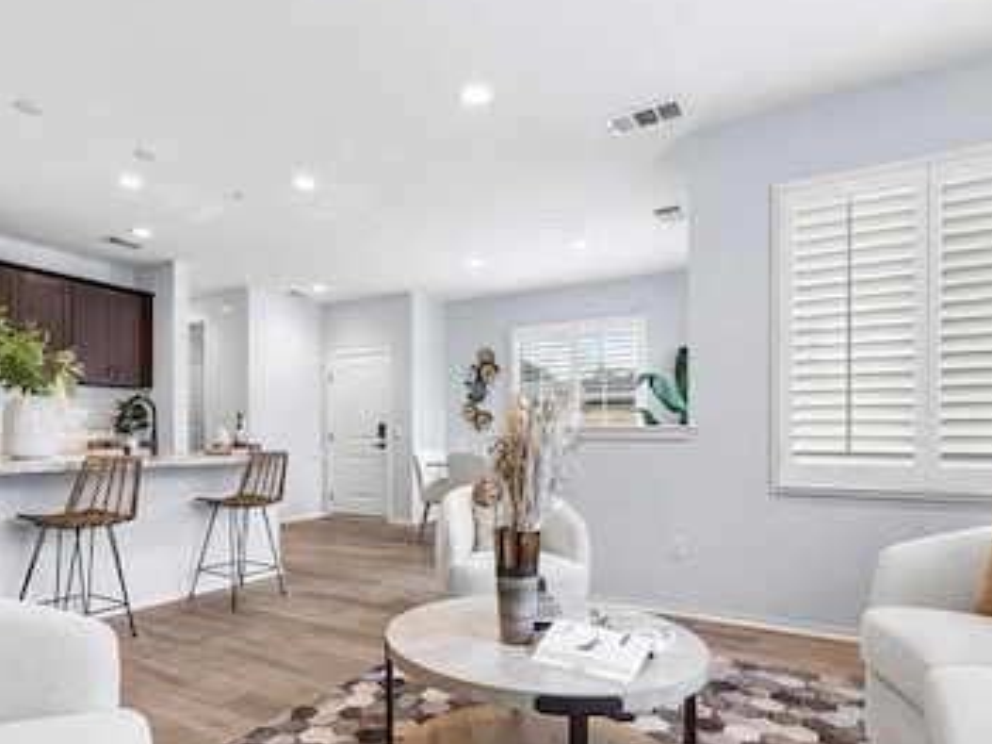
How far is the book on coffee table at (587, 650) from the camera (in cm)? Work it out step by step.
Opposite edges: (542, 635), (650, 658)
Physical size ≈ 27.8 cm
Size in pixels = √((650 - 542)² + (658 - 635)²) = 110 px
Focal length ≈ 680 px
Distance from the camera = focal length · physical size / size in pixels = 680 · 27.8 / 110 = 171.9 cm
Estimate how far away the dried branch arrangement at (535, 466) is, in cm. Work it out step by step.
Opposite edges: (553, 385), (517, 530)
Physical size ≈ 41.0 cm
Size in pixels = √((553 - 517)² + (530 - 385)²) = 149 px
Distance from the camera = focal length · physical size / size in pixels = 680 · 41.0 / 149 = 187.1 cm
